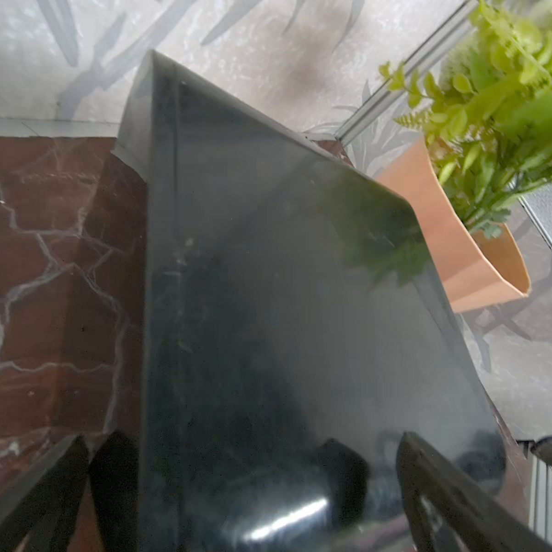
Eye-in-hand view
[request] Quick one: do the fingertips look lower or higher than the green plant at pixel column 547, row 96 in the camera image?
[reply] lower
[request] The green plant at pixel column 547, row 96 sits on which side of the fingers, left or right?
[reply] right
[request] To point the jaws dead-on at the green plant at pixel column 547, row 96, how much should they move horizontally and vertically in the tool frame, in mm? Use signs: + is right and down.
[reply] [215, -95]
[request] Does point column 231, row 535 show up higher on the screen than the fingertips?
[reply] no
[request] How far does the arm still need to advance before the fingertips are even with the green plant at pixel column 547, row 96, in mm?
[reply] 183
